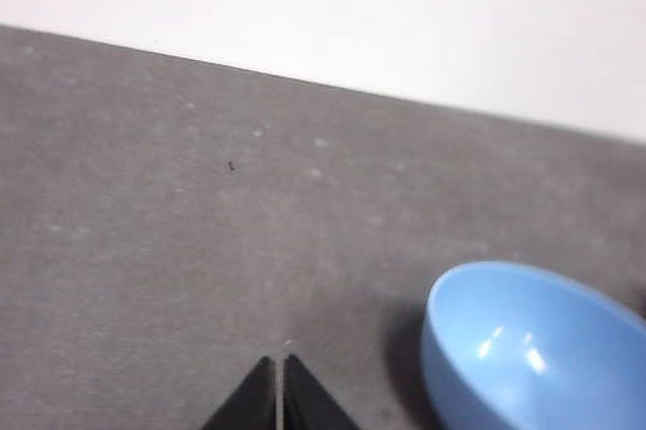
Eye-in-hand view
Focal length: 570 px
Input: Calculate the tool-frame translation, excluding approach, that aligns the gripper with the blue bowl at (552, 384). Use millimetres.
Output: Right: 148 mm, down: 114 mm
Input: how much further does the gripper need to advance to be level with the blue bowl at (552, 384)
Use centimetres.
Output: 15.9 cm
